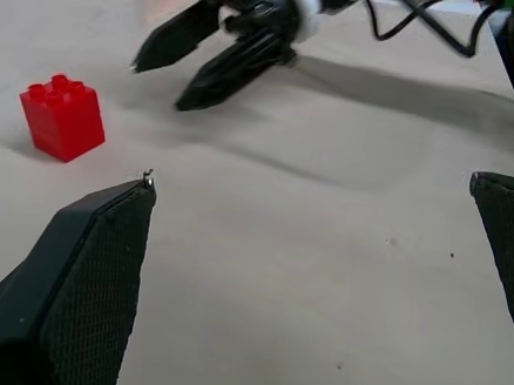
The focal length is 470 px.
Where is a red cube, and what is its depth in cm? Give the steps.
Location: (63, 115)
Opposite edges: (52, 78), (77, 156)
Apparent span = √((77 − 52)² + (156 − 78)²) = 82 px
Physical span ≈ 4.9 cm
Distance = focal length × physical span / apparent span = 470 × 4.9 / 82 = 28.1 cm
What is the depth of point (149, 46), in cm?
31.3
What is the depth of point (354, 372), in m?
0.178
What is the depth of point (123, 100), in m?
0.346
